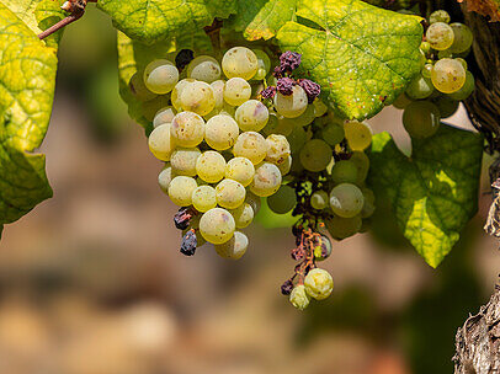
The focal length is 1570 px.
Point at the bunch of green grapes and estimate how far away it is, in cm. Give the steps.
Pixel: (256, 156)
Opposite edges: (161, 59), (333, 287)
Apparent size = √((333 − 161)² + (287 − 59)²) = 286 px
True size ≈ 11.8 cm
Distance = focal length × true size ÷ apparent size = 1570 × 11.8 ÷ 286 = 64.8 cm
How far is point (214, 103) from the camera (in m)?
0.65
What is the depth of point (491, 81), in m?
0.71
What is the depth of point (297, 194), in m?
0.70
